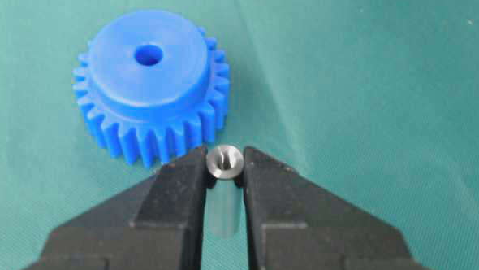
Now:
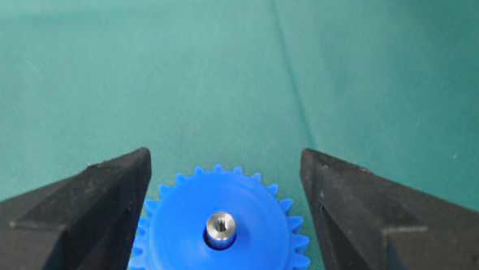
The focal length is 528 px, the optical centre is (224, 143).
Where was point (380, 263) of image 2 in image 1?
on the gripper
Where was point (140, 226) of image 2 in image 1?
[84, 58]
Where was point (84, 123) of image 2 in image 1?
[36, 1]
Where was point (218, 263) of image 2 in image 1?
[149, 74]
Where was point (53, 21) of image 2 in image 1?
out of view
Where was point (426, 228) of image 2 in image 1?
on the gripper
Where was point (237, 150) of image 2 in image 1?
hidden
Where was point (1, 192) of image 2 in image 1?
out of view
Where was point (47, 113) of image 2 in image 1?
out of view
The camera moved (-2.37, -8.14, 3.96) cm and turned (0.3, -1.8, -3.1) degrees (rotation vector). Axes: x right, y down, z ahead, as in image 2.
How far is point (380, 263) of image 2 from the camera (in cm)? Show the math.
In image 1: it moves with the camera, so can't triangulate
Depth ≈ 9.5 cm
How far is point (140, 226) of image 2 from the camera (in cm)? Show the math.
In image 1: (84, 58)
Lens distortion: small
Corrected for the turn = (84, 58) rotated by (-0.3, 1.8, 3.1) degrees = (106, 55)
Parallax in y = 55 − 226 = -171 px
Pixels from centre = 55 − 143 = -88 px
Depth = (focal length × move down − pixels from centre × move ahead) / parallax = (528 × (-8.14) − (-88) × 3.96) / (-171) = (-4297.92 − (-348.48)) / (-171) = -3949.44 / (-171) = 23.1 cm
